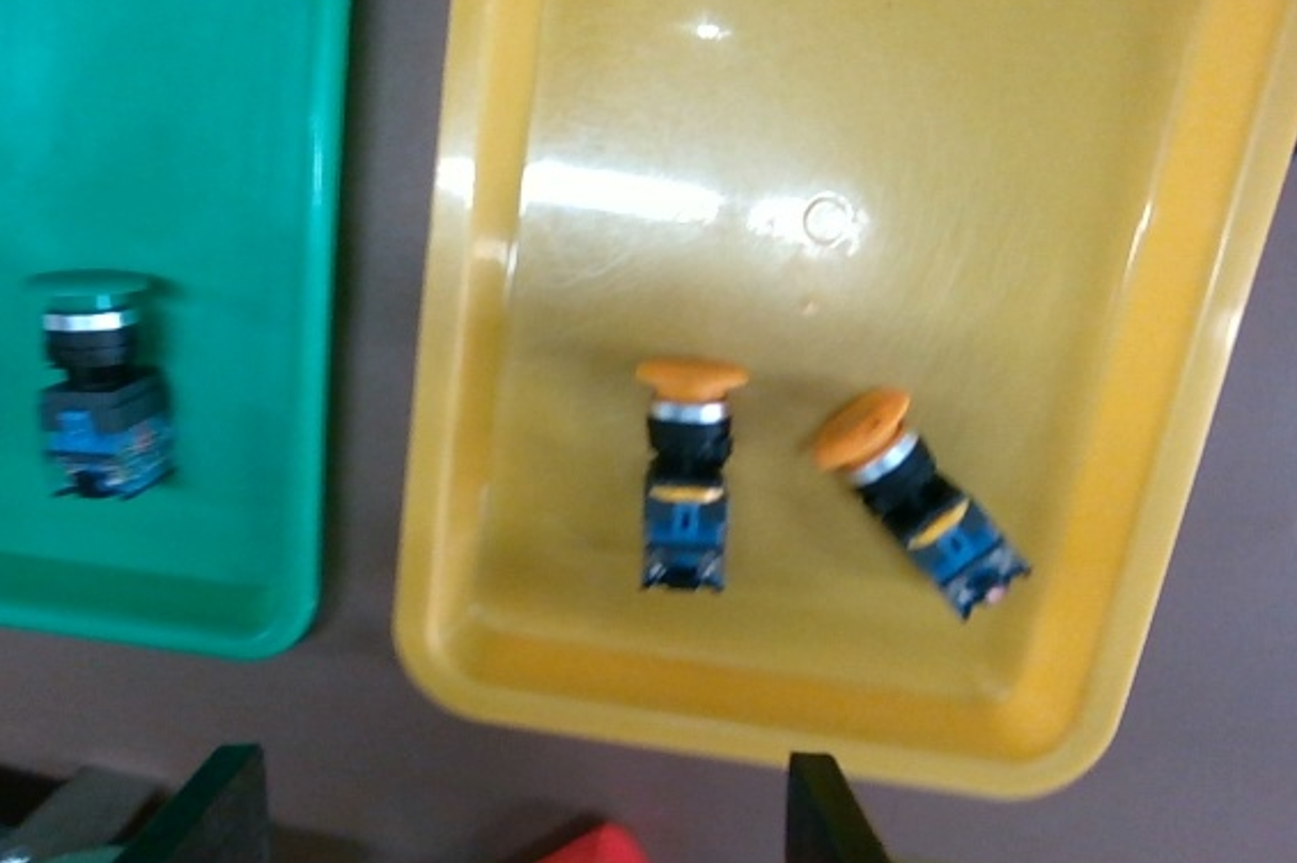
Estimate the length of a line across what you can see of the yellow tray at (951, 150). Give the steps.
Physical size: about 26.6 cm
Edge pixels: (427, 277), (1229, 353)
Size in pixels = sqrt((1229 - 427)^2 + (353 - 277)^2) = 806 px
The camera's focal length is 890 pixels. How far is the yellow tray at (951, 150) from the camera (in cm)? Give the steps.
Depth = focal length * physical size / size in pixels = 890 * 26.6 / 806 = 29.4 cm
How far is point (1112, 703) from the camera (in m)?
0.32
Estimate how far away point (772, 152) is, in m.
0.31
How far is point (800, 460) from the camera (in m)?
0.33
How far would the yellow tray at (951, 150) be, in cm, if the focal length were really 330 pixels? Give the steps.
Depth = focal length * physical size / size in pixels = 330 * 26.6 / 806 = 10.9 cm
